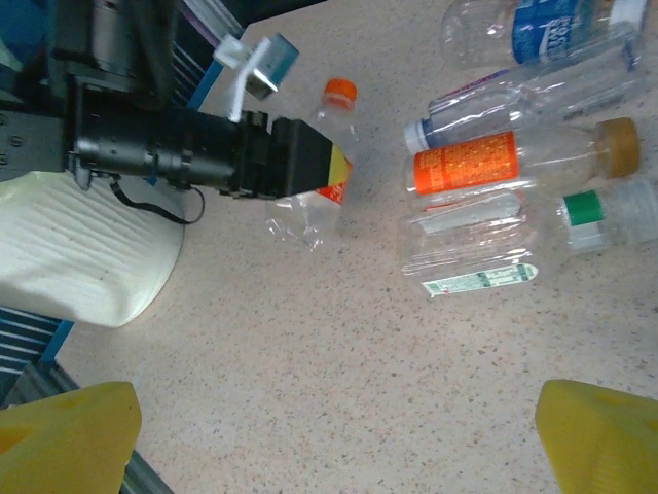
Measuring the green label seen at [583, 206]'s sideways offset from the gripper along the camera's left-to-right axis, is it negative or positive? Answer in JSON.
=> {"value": "positive"}
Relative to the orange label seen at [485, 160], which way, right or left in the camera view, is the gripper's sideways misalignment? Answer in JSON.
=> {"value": "left"}
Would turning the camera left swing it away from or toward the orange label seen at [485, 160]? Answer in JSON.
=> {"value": "away from"}
